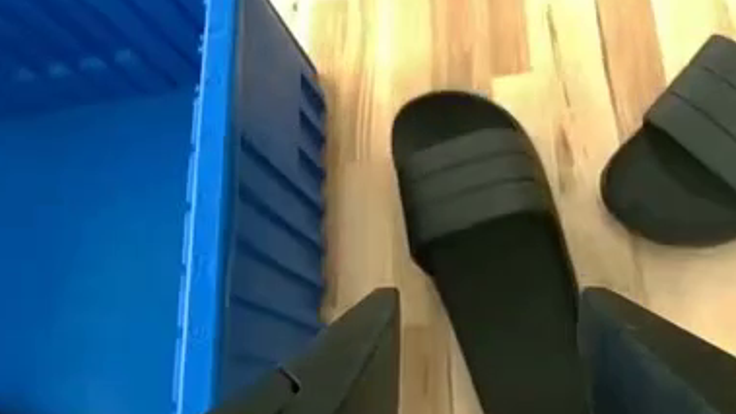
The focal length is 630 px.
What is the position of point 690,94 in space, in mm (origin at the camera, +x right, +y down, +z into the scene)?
(212, -74, 390)

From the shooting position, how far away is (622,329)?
0.08 metres

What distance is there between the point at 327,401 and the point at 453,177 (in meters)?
0.39

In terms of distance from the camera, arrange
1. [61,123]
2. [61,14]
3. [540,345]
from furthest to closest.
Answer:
[61,123], [61,14], [540,345]

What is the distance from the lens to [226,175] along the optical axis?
0.33 meters

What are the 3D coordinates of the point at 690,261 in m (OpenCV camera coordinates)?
(0.224, 0.038, 0.411)

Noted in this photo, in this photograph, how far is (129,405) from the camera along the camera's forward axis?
52.0cm

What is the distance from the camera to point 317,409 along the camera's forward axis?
0.211 ft

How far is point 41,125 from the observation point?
64.8 centimetres

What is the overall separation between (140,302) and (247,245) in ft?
0.71

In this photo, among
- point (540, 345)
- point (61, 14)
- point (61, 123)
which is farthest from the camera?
point (61, 123)

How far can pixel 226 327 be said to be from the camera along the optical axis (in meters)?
0.30

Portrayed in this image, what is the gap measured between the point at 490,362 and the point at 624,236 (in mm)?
133

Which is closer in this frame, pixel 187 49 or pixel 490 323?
pixel 490 323

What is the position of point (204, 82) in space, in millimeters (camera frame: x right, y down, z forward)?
(-84, -66, 345)

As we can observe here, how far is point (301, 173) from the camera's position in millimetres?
484

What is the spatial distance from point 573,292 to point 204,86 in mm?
261

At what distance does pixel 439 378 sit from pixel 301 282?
4.77 inches

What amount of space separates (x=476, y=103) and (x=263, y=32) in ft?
0.55

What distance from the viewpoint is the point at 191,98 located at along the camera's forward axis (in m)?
0.60

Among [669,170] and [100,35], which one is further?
[100,35]

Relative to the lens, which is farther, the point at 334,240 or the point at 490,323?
the point at 334,240

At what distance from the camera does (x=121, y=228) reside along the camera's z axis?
22.83 inches
